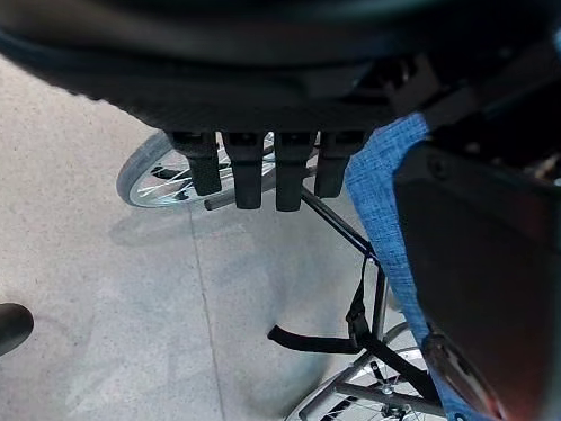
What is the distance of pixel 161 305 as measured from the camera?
63.8 cm

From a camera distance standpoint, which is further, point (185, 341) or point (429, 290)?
point (185, 341)

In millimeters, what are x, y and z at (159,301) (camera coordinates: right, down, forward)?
(-233, 175, 638)

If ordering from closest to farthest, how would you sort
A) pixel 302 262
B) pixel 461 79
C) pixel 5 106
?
pixel 461 79 < pixel 5 106 < pixel 302 262

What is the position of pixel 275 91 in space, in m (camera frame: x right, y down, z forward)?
(-0.001, -0.022, 0.066)

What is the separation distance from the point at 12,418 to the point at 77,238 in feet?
1.00

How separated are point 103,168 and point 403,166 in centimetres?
62.5

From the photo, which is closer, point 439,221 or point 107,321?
point 439,221

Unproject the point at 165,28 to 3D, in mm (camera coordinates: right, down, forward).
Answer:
(-17, -26, 52)

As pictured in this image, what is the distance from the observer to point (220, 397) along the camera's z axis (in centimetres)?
67.9

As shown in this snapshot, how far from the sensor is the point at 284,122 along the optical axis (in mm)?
84

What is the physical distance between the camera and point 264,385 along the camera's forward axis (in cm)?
72.8

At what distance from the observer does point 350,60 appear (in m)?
0.06

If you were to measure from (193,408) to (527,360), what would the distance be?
71.7 cm

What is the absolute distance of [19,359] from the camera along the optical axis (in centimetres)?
52.2

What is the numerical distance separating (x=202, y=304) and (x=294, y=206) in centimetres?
57.2

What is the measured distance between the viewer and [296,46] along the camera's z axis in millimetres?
55

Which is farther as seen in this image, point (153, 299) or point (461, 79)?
point (153, 299)

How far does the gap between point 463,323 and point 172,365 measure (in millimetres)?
665

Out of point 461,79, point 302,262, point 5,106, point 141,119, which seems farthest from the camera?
point 302,262

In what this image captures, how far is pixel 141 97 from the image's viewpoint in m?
0.07

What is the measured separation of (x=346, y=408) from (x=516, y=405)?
743 mm

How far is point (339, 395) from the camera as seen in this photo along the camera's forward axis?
0.70 m
